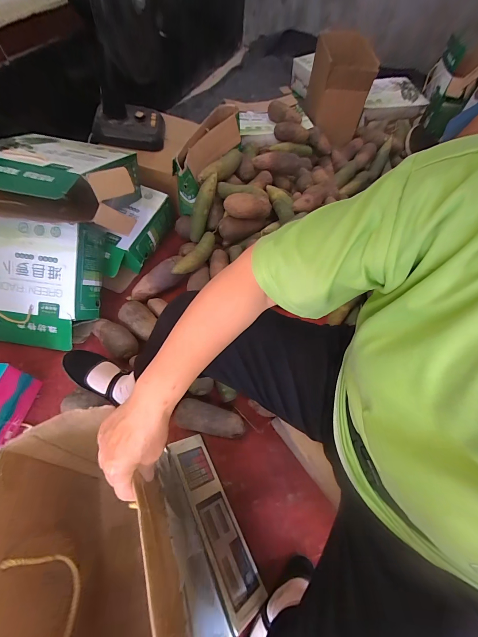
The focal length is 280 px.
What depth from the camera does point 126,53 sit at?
841mm

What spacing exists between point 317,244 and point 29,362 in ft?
2.79

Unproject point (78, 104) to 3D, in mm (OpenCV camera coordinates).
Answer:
(-606, -808, 1060)

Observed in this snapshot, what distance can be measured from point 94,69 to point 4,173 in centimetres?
55.3

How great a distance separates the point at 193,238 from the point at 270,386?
0.69 meters

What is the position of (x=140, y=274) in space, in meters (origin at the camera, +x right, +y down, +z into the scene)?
(-0.328, -0.146, 0.931)

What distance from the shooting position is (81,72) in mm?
934

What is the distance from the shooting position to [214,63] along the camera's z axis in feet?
5.62

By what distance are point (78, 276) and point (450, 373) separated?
80.9cm

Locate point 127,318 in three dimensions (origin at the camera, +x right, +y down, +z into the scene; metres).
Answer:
(-0.313, -0.001, 0.788)

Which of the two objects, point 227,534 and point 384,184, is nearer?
point 384,184

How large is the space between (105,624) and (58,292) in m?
0.68

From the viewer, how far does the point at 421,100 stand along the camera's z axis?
4.859ft

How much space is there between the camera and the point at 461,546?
22.6 cm

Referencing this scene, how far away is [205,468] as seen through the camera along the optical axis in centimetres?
64.8

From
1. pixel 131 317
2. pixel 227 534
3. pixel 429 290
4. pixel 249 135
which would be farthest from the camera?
pixel 249 135

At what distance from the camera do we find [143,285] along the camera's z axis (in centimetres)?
86.2

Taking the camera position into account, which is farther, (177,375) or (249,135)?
(249,135)

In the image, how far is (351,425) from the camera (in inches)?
14.58

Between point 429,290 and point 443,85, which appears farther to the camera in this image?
point 443,85

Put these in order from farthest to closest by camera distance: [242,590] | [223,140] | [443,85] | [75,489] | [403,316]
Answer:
[443,85] → [223,140] → [242,590] → [75,489] → [403,316]

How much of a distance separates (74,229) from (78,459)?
1.808 ft

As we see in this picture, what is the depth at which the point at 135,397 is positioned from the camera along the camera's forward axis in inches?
12.05
